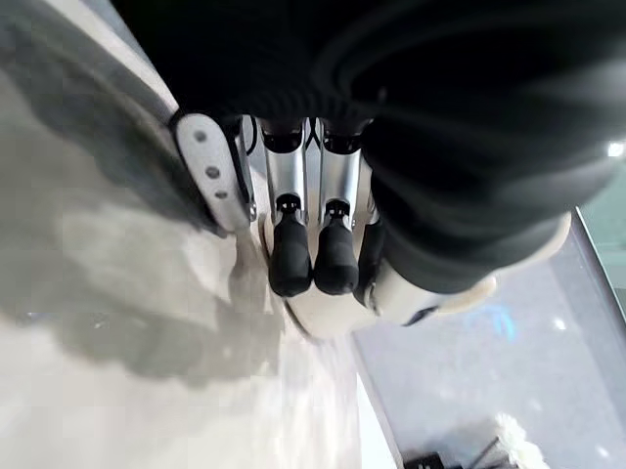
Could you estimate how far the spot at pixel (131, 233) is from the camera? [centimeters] I'd say 7.9 cm.
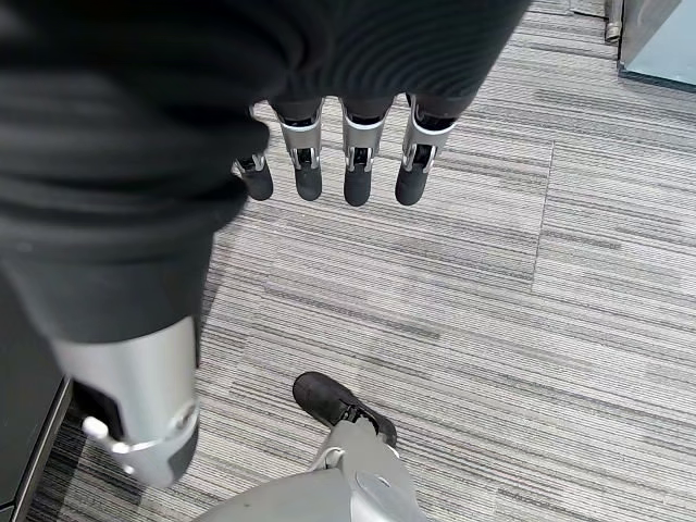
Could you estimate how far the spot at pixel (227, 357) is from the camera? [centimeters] I'd say 61.1 cm.
